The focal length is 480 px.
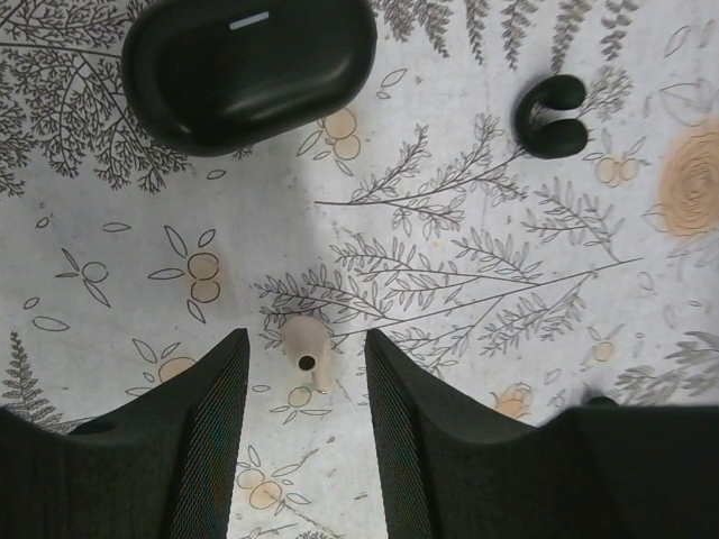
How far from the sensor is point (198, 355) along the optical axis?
0.154 m

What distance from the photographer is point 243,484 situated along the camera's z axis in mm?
172

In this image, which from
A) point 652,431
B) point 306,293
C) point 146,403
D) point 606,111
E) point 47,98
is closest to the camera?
point 652,431

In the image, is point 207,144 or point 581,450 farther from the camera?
point 207,144

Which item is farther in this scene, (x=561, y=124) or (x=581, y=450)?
(x=561, y=124)

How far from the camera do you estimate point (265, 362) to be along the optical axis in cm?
16.2

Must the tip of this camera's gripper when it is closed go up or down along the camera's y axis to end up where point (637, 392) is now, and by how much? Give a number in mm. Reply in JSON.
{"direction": "down", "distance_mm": 35}

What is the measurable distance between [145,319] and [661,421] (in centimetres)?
14.0

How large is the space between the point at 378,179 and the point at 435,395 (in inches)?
3.35

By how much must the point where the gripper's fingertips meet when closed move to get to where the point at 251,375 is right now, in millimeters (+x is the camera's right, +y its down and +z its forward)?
(-21, 16, 14)

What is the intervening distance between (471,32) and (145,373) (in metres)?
0.150

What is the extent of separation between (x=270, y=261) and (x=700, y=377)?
0.213 metres

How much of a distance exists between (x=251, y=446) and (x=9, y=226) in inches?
4.13

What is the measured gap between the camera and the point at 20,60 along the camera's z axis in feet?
0.382

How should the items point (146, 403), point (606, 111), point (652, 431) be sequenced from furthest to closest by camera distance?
point (606, 111) → point (146, 403) → point (652, 431)

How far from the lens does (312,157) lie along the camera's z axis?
0.490 feet

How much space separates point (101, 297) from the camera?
13.9 cm

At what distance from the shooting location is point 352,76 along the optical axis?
0.129 m

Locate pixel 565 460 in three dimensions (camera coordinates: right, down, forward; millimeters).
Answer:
(17, 16, 41)

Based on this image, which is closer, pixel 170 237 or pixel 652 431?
pixel 652 431

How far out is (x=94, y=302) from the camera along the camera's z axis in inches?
5.44

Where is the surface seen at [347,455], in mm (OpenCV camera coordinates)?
(-5, 71, 184)

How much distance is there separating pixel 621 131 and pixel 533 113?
40 millimetres

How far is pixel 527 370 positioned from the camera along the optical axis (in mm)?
202

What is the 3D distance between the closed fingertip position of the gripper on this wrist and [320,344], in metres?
0.019

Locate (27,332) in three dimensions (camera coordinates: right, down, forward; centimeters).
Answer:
(-9.9, 1.9, 13.4)

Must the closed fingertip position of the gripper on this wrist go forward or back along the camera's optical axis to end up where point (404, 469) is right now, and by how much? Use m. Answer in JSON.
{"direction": "back", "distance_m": 0.063}
